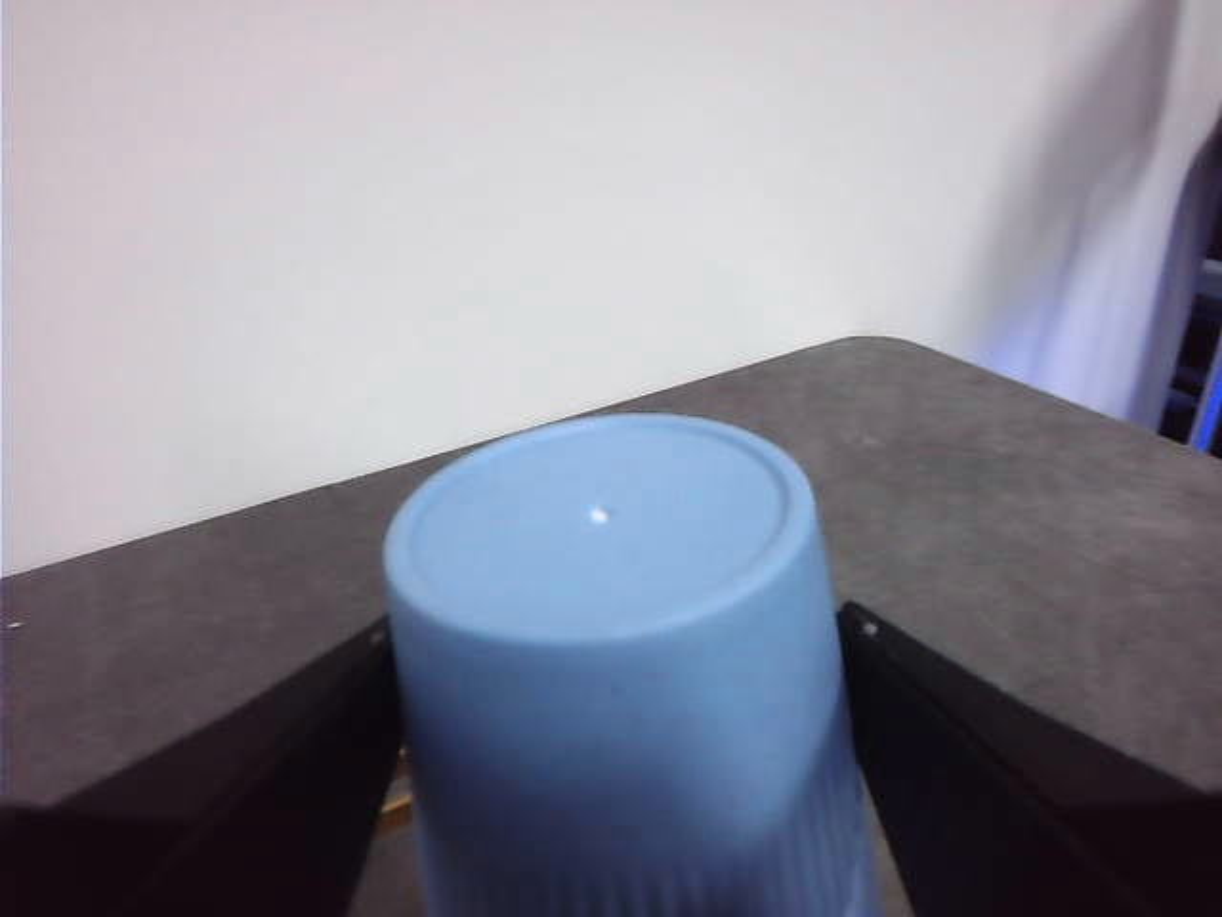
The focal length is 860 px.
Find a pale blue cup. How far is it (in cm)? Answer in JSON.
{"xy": [617, 650], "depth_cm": 9.0}
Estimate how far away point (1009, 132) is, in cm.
82.1
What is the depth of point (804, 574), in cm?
10.1
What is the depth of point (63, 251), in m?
0.490
